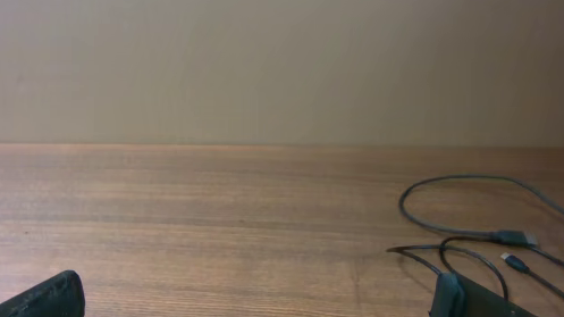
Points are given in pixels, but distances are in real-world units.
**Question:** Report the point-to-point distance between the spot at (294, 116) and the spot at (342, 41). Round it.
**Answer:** That's roughly 6 inches.

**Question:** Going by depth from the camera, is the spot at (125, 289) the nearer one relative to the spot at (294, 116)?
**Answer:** Yes

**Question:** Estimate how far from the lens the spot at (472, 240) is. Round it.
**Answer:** The depth is 16 inches.

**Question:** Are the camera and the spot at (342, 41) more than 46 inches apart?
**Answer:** No

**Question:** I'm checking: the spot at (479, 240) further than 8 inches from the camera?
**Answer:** Yes

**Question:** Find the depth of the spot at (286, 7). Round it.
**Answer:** The spot at (286, 7) sits about 21 inches away.

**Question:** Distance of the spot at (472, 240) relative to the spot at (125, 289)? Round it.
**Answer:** Looks like 14 inches.

